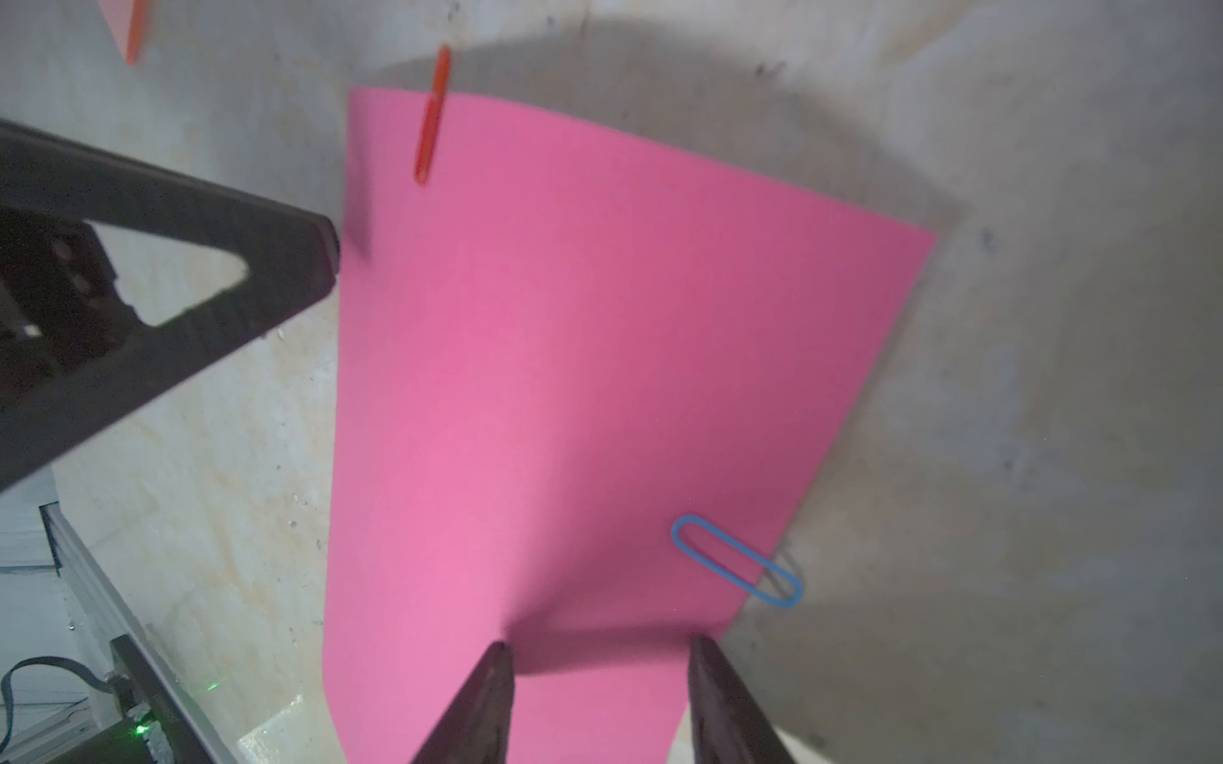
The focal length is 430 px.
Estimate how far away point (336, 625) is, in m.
0.17
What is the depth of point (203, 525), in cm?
23.1
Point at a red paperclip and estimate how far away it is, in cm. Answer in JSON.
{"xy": [443, 51], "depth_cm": 9.1}
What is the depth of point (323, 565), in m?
0.17
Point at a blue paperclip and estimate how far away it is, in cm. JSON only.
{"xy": [690, 518], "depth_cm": 8.4}
